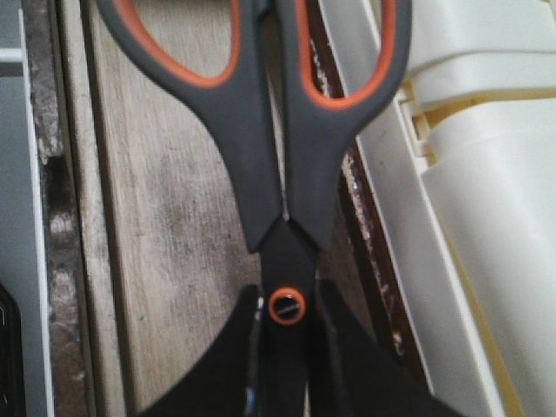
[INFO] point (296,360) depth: 11.2 cm
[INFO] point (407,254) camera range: 15.9 cm
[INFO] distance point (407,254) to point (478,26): 8.1 cm
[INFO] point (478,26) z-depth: 14.0 cm
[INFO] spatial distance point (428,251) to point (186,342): 12.7 cm
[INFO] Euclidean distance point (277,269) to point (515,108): 8.9 cm
